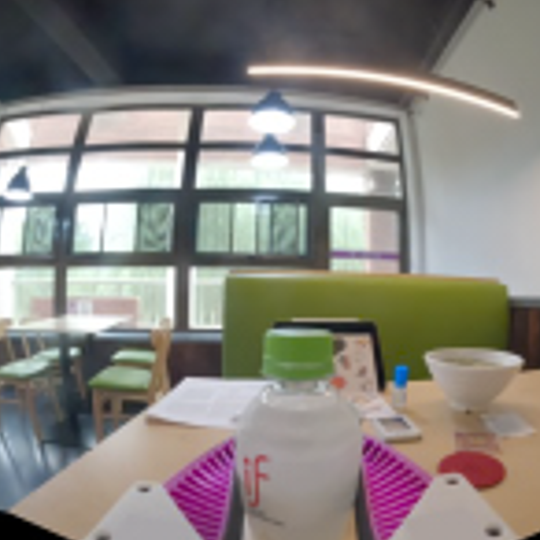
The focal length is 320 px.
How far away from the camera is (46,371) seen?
182.7 centimetres

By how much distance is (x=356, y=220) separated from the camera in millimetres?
3296

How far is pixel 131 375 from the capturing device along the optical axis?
1.847m

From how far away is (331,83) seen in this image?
3.017 metres

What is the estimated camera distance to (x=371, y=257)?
3.285 metres

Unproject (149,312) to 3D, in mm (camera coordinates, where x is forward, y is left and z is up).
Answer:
(3086, 1215, -396)

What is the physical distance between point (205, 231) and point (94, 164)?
4.957ft

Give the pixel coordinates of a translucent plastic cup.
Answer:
(305, 493)

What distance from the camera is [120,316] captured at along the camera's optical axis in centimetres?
301.8

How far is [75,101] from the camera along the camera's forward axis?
2.698 metres

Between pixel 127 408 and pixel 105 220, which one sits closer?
pixel 127 408

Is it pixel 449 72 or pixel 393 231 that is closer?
pixel 449 72

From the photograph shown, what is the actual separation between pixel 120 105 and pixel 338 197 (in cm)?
267.1

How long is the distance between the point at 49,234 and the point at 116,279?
0.938 meters

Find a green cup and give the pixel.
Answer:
(301, 356)

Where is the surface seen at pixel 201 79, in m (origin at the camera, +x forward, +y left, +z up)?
(2.983, 0.764, 2.071)

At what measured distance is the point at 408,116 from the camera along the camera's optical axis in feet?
10.087

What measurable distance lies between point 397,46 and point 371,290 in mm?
2645
